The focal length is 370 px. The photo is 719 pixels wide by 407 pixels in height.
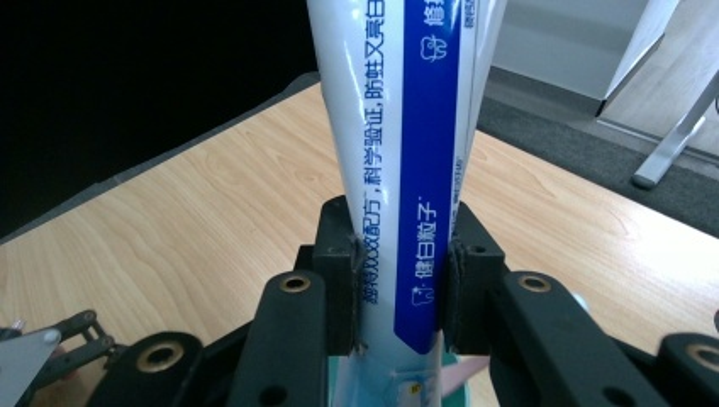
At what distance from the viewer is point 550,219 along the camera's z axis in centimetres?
36.0

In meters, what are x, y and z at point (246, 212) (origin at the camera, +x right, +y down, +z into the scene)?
(-0.119, 0.010, 0.393)

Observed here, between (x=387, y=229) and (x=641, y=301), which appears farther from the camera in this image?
(x=641, y=301)

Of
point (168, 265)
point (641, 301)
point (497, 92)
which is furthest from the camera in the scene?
point (497, 92)

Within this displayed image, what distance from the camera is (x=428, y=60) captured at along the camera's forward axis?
0.220 feet

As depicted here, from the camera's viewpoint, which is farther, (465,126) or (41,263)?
(41,263)

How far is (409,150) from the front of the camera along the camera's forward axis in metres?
0.071

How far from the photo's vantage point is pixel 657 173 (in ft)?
3.858

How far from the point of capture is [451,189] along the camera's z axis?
0.074 m

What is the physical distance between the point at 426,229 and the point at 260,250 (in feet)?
1.002

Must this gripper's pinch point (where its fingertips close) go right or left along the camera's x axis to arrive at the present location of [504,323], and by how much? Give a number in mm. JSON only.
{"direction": "right", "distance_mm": 18}

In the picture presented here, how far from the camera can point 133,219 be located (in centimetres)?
39.8

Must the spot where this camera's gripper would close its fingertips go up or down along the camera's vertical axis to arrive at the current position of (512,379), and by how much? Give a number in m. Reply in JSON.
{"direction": "down", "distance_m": 0.025}

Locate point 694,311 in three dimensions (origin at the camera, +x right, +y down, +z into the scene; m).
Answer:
(0.264, 0.085, 0.289)

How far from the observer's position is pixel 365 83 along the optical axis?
0.069 meters

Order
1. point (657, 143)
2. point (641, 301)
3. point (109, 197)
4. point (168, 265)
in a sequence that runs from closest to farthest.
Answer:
1. point (641, 301)
2. point (168, 265)
3. point (109, 197)
4. point (657, 143)

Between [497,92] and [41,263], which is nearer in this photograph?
[41,263]

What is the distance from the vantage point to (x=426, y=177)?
0.073 m

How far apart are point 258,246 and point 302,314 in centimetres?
31.4

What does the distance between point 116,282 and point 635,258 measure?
1.555 feet

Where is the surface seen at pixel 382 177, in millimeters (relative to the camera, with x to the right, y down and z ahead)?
(5, -5, 73)

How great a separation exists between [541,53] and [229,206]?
1.454m

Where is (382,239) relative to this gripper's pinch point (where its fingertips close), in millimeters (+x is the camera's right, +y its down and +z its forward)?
(-4, 1, -36)

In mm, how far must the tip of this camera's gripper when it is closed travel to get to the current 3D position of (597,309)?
271

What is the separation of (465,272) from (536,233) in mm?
313

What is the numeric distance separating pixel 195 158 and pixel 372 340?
44.1cm

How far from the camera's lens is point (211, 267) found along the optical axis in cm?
34.8
